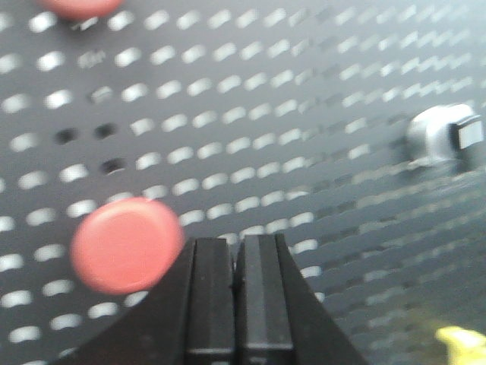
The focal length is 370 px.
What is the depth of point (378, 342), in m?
0.244
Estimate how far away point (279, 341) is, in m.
0.070
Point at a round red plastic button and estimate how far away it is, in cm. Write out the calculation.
Location: (125, 244)
Edges: (113, 202), (141, 289)
Span in pixels = √((141 − 113)² + (289 − 202)²) = 91 px
Real span ≈ 3.9 cm
Distance from the camera = focal length × real span ÷ span in pixels = 370 × 3.9 ÷ 91 = 15.9 cm
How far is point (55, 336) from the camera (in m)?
0.170
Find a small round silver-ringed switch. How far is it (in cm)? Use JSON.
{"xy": [445, 137], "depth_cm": 24.1}
